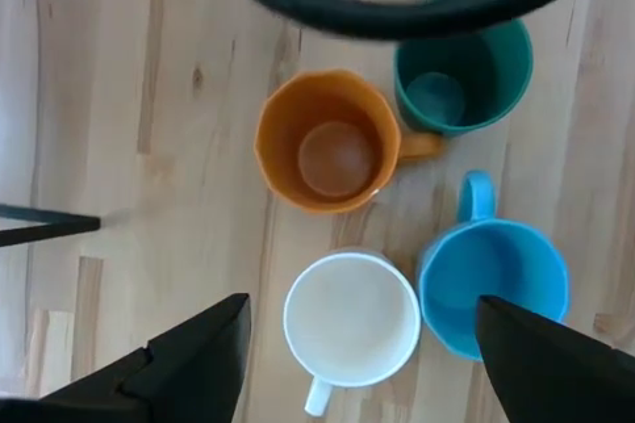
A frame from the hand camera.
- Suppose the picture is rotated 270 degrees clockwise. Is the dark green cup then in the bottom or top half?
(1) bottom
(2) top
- 2
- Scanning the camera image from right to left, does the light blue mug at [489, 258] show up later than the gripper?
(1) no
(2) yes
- 1
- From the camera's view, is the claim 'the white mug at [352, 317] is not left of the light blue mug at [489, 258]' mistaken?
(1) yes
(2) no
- 1
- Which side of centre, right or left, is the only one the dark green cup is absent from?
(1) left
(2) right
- 1
